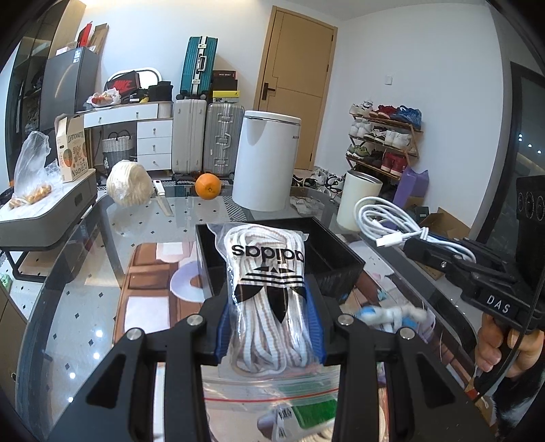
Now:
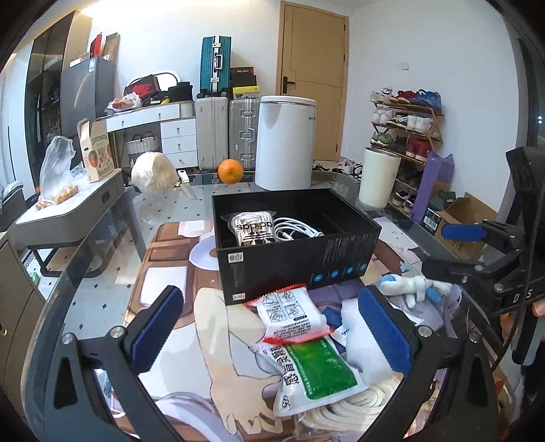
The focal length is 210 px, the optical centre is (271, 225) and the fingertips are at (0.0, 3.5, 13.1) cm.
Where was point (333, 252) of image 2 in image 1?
[321, 288]
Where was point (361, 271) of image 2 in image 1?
[342, 300]
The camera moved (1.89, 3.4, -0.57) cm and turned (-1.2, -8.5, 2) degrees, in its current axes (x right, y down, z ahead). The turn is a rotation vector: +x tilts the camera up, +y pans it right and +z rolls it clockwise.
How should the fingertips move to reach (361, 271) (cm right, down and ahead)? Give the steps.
In image 1: (342, 300)
Lens distortion: too large to triangulate
Depth by eye ≈ 24.0 cm
Right of the camera ≈ 11.3 cm
Down from the camera ≈ 5.7 cm
From the fingertips = (right, down, depth) − fingertips = (11.3, 5.7, 24.0) − (0.0, 3.5, 13.1) = (11.3, 2.2, 10.9) cm
If I closed now, would that point be between the fingertips? no
